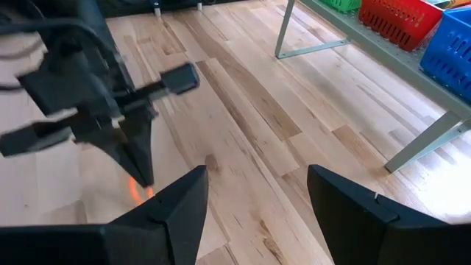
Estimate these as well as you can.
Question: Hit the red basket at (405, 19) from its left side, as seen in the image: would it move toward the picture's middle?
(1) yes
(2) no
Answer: 2

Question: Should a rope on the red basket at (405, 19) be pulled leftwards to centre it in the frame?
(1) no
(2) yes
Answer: 2

